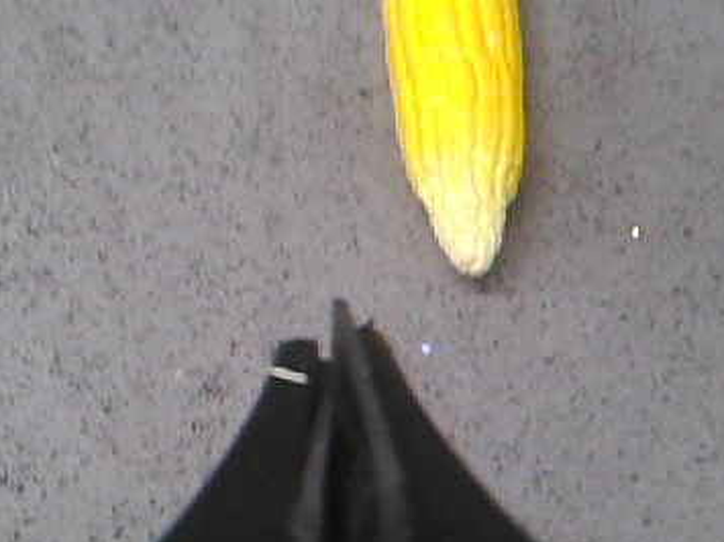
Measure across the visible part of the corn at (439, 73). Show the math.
Physical span: about 4.5 cm
Edges: (391, 77), (521, 67)
Apparent span = sqrt((521 - 391)^2 + (77 - 67)^2) = 130 px
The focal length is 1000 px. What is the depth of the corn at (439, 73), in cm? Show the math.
Distance = focal length * physical span / apparent span = 1000 * 4.5 / 130 = 34.6 cm
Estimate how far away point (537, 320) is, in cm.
32.2
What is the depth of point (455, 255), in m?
0.312
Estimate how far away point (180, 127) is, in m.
0.373
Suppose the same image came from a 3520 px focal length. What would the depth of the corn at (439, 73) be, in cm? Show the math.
Distance = focal length * physical span / apparent span = 3520 * 4.5 / 130 = 121.8 cm
